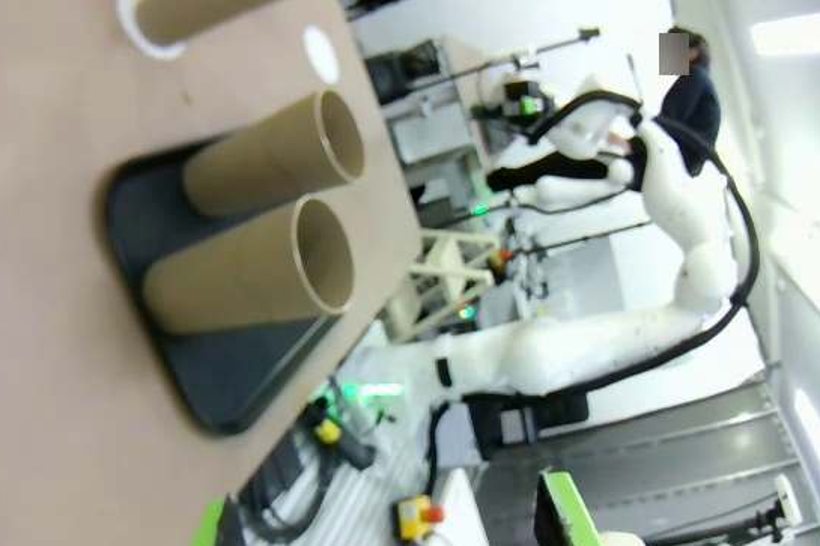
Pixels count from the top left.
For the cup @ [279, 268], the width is 7.2 centimetres.
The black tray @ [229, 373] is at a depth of 50.8 centimetres.
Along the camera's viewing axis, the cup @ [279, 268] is 35.5 centimetres out.
